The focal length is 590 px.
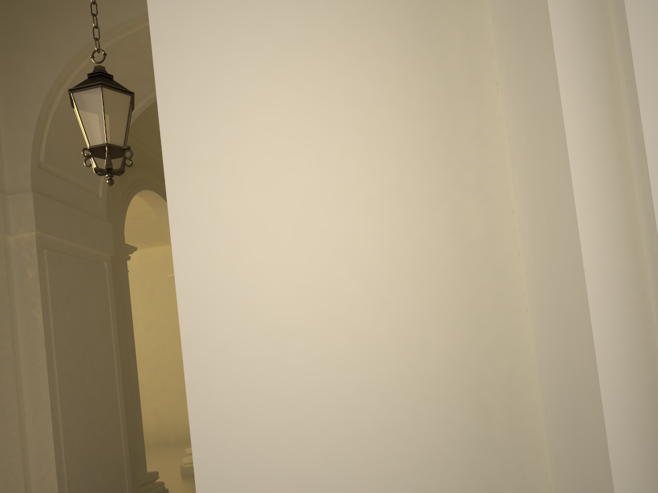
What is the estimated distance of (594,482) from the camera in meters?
0.54

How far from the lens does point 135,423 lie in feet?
28.7

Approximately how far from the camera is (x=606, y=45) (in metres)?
0.55

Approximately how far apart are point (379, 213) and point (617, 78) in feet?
1.44

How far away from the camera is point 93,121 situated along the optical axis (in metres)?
4.36

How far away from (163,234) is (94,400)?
12.7 meters

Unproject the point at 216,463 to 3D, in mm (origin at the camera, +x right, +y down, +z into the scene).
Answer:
(-182, 349, 907)

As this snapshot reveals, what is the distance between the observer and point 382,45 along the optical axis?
3.22 feet

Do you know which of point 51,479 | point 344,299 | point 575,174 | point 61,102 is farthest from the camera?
point 61,102

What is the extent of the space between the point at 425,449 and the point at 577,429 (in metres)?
0.30

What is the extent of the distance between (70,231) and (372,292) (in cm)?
663

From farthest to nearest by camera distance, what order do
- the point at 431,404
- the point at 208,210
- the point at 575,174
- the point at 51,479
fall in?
the point at 51,479
the point at 208,210
the point at 431,404
the point at 575,174

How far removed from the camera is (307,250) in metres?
0.94

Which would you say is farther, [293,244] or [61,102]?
[61,102]

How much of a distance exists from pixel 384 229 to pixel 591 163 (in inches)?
16.7

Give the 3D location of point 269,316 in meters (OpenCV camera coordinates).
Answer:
(-0.10, 0.11, 0.94)

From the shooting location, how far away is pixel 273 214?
0.97 meters

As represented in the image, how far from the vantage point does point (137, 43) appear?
22.5 ft

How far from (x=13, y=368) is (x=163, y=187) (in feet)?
21.6

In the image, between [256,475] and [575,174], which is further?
[256,475]

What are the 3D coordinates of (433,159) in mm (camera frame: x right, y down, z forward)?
(160, -131, 932)

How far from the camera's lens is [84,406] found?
641 centimetres

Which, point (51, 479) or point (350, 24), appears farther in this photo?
point (51, 479)
